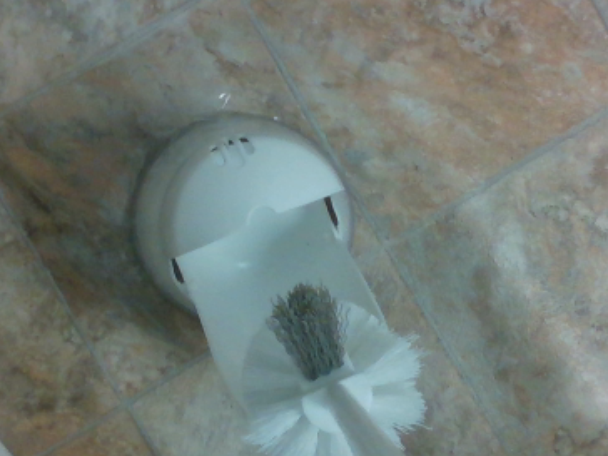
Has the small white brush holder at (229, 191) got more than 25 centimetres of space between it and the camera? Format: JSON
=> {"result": true}
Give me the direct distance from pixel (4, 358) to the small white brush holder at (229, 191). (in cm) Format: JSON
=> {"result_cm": 24.6}
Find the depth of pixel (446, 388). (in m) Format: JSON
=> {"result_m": 0.670}
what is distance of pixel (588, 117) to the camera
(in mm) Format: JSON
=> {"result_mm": 677}
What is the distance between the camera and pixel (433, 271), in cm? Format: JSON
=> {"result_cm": 66.7}
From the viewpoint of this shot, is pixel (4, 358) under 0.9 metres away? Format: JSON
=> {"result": true}
